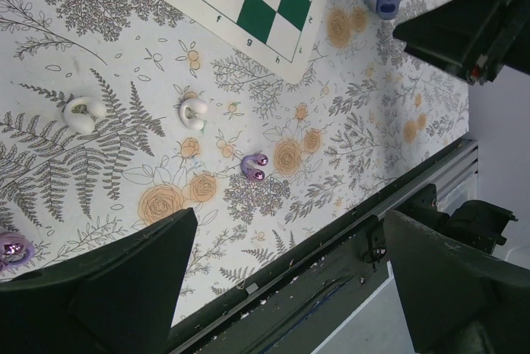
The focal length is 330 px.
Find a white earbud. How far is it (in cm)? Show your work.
Location: (79, 121)
Edges: (72, 129), (94, 98)
Apparent size = √((94 − 72)² + (129 − 98)²) = 38 px
Actual size ≈ 2.7 cm
Distance from the camera = focal length × actual size ÷ apparent size = 330 × 2.7 ÷ 38 = 23.4 cm
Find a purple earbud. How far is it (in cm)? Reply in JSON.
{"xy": [12, 245], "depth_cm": 20.8}
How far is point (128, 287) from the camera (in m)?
0.089
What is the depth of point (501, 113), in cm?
66.8
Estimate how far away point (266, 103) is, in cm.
34.2
